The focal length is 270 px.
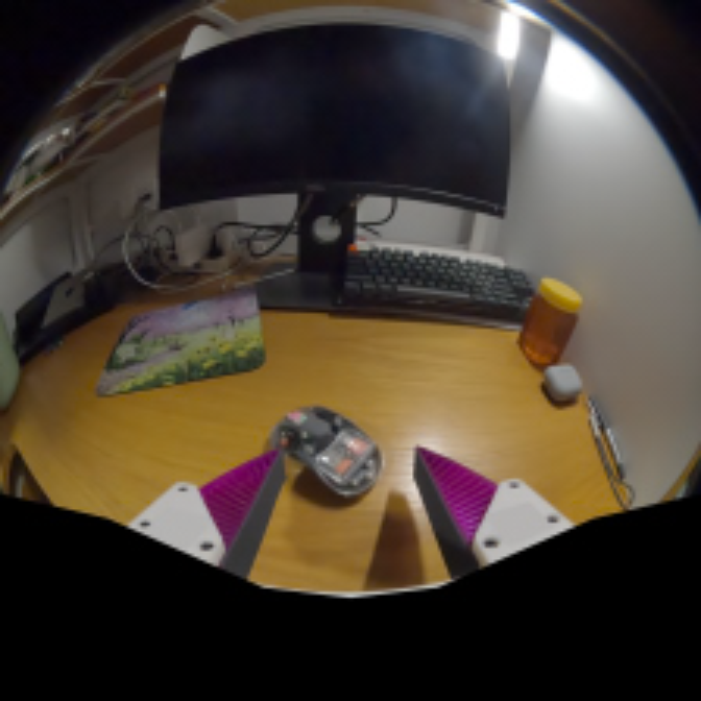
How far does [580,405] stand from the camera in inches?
10.87

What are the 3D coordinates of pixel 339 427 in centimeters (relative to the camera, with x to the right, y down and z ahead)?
(-0.9, 6.4, 22.0)

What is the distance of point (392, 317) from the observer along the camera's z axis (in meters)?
0.416

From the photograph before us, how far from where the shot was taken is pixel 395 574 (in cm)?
14.4

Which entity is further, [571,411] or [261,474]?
[571,411]

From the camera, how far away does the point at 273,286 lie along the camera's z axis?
0.461m

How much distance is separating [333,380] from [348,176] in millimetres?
269

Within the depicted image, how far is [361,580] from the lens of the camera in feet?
0.460

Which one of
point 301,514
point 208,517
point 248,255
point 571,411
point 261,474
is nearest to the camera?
point 208,517

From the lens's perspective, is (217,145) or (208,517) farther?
(217,145)

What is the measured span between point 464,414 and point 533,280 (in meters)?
0.358

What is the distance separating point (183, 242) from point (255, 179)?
0.261 m

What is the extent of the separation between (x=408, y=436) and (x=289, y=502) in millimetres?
125

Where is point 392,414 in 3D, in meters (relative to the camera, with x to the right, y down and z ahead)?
(0.042, 0.066, 0.269)

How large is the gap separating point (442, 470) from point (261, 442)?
0.171 m

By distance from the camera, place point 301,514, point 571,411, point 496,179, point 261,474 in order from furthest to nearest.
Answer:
1. point 496,179
2. point 571,411
3. point 301,514
4. point 261,474

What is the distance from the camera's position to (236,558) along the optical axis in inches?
2.63

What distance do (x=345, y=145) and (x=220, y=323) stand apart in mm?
313

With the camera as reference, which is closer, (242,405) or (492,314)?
(242,405)

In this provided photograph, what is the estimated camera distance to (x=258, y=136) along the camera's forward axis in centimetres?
27.7

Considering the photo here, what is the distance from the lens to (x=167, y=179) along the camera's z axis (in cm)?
29.8

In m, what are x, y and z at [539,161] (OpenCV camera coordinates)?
(0.371, -0.370, 0.330)

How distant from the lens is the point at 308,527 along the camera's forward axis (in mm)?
174
